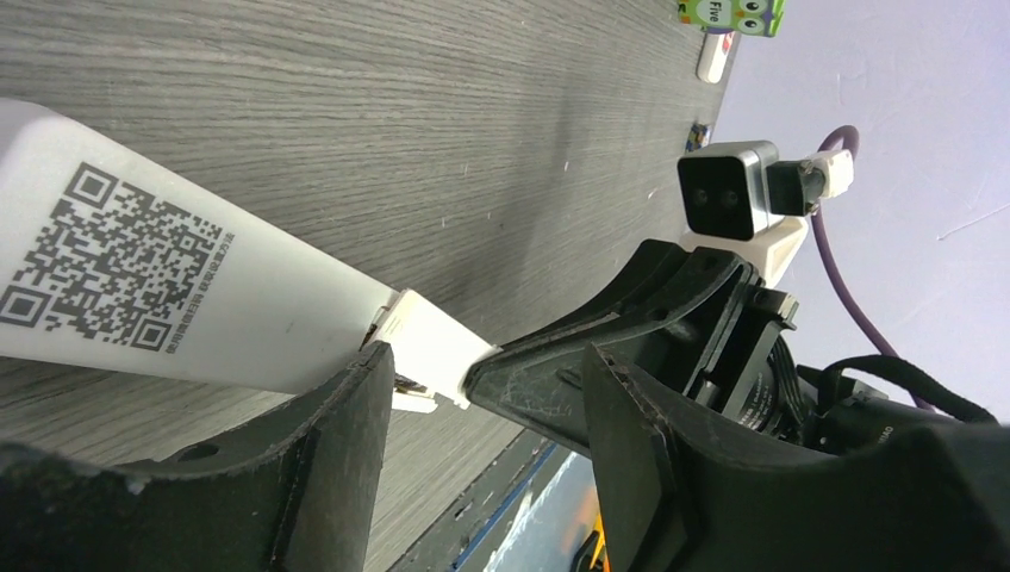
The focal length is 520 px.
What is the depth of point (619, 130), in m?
0.350
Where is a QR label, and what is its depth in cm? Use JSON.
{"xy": [106, 277], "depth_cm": 8.1}
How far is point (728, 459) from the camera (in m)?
0.061
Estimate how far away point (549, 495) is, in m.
0.496
